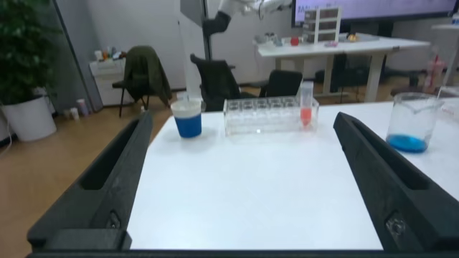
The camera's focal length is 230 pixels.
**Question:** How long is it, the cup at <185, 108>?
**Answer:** 9.8 centimeters.

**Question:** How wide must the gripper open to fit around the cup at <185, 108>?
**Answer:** 6.4 centimeters.

